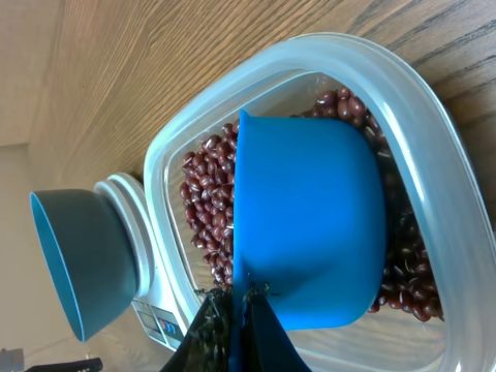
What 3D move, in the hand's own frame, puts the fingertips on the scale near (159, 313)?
Left by 100 mm, down by 224 mm and forward by 216 mm
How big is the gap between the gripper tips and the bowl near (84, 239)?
257 mm
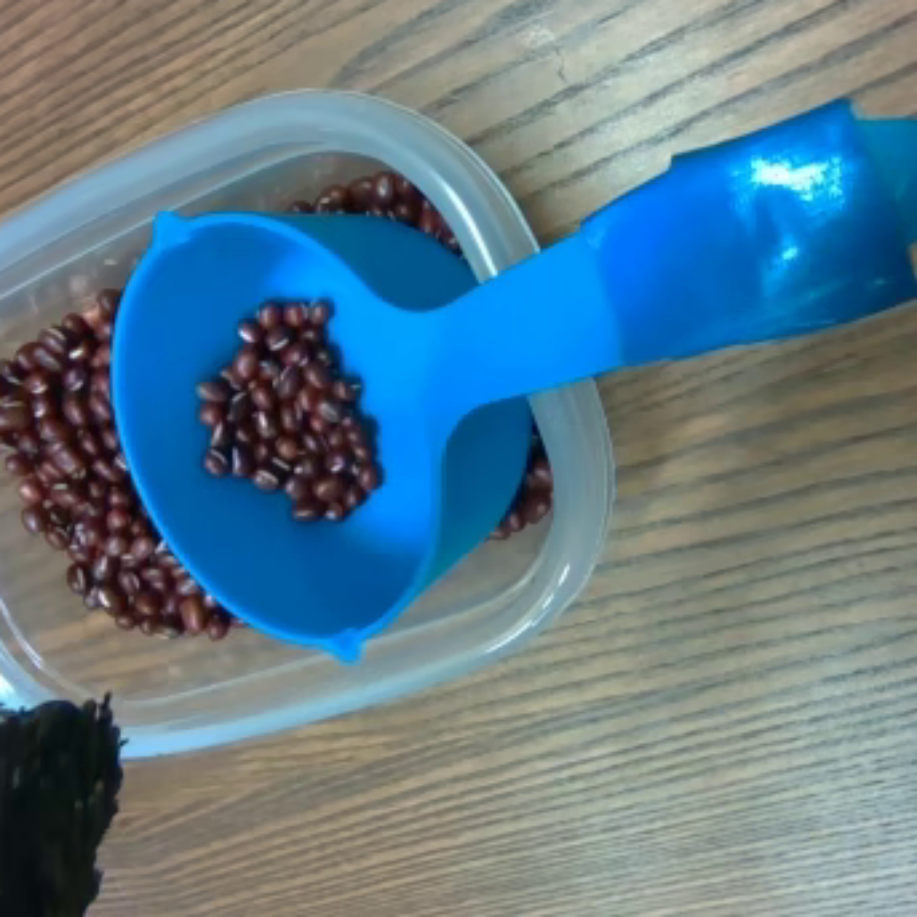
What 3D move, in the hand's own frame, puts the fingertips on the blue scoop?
Right by 26 mm, up by 46 mm and forward by 38 mm
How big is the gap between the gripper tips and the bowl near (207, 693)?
129 mm
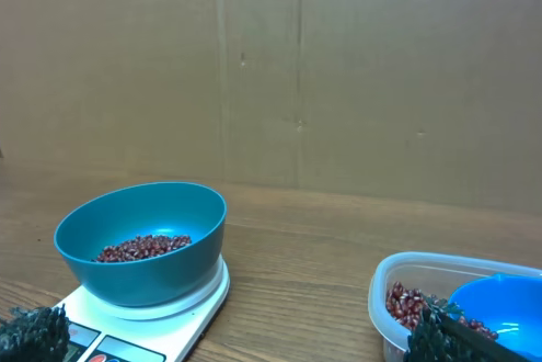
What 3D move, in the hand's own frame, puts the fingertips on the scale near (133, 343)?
Left by 98 mm, down by 176 mm and forward by 157 mm
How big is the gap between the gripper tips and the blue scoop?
298 mm
